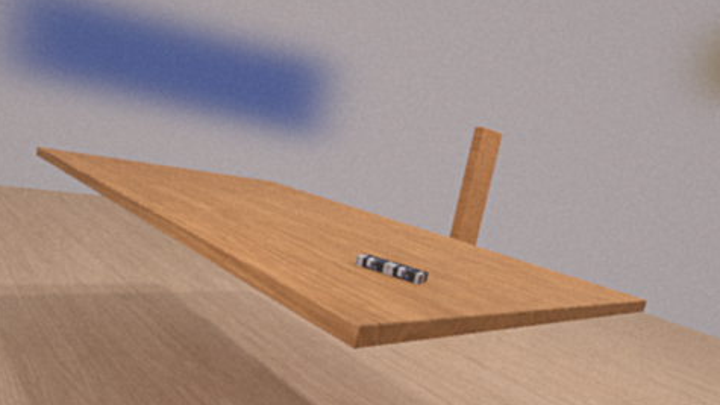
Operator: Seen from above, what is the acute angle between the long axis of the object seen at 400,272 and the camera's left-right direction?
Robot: 27 degrees
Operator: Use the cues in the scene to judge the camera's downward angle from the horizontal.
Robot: 5 degrees
